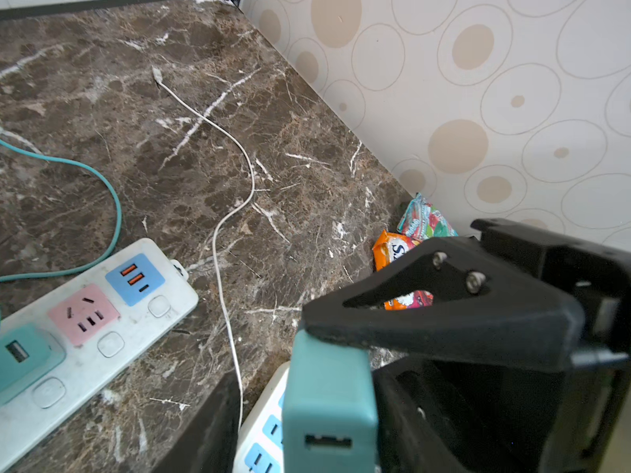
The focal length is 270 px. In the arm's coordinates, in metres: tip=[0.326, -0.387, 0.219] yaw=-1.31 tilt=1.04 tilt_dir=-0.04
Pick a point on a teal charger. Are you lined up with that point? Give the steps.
Teal charger: pixel (1, 365)
Where the gripper would land if lowered vertically: (304, 390)
Error right in the picture ≈ -0.128 m
Error up in the picture ≈ 0.013 m
Picture right, in the arm's axes = (cos(yaw), sin(yaw)) = (cos(-1.31), sin(-1.31)) = (0.258, -0.966)
Picture up, in the arm's axes = (-sin(yaw), cos(yaw)) = (0.966, 0.258)
Move = error right · picture right + error up · picture up = -0.128 · (0.258, -0.966) + 0.013 · (0.966, 0.258) = (-0.020, 0.127) m
Target = tip + move = (0.326, -0.387) + (-0.020, 0.127) = (0.306, -0.260) m
Length of the move = √((-0.020)² + 0.127²) = 0.129 m
Lined up (within 0.02 m)? 0.129 ≥ 0.02, so no
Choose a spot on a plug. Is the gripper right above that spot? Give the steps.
Plug: pixel (329, 409)
Where the gripper would land if lowered vertically: (304, 390)
Error right in the picture ≈ -0.006 m (measured in the arm's xy plane; from this camera angle, the point appears right of the landing spot)
Error up in the picture ≈ -0.005 m
Picture right, in the arm's axes = (cos(yaw), sin(yaw)) = (cos(-1.31), sin(-1.31)) = (0.258, -0.966)
Picture up, in the arm's axes = (-sin(yaw), cos(yaw)) = (0.966, 0.258)
Move = error right · picture right + error up · picture up = -0.006 · (0.258, -0.966) + (-0.005) · (0.966, 0.258) = (-0.006, 0.005) m
Target = tip + move = (0.326, -0.387) + (-0.006, 0.005) = (0.320, -0.382) m
Length of the move = √((-0.006)² + 0.005²) = 0.008 m
Lined up (within 0.02 m)? 0.008 < 0.02, so yes
